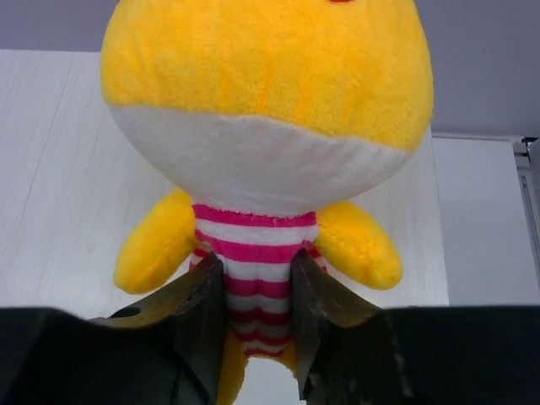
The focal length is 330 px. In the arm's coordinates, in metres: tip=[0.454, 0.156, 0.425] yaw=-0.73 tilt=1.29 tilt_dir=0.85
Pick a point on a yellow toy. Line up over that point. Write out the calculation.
Yellow toy: pixel (266, 110)
Going straight down, the gripper lands at: (259, 247)
Offset right in the image ≈ 0.006 m
Offset up in the image ≈ 0.014 m
Image right, in the arm's axes = (cos(yaw), sin(yaw)) = (cos(-0.73), sin(-0.73)) = (0.745, -0.667)
Image up, in the arm's axes = (-sin(yaw), cos(yaw)) = (0.667, 0.745)
Move = offset right × image right + offset up × image up = 0.006 × (0.745, -0.667) + 0.014 × (0.667, 0.745) = (0.014, 0.006) m
Goal = tip + move = (0.454, 0.156) + (0.014, 0.006) = (0.468, 0.162) m
Distance to move = √(0.014² + 0.006²) = 0.015 m
Lined up before moving (within 0.02 m)? 0.015 < 0.02, so yes
